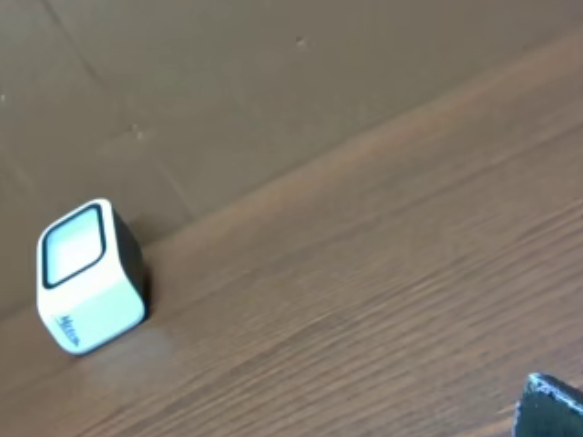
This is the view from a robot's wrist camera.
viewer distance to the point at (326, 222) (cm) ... 52.6
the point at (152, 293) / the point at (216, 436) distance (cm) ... 22.8
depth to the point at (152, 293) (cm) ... 57.7
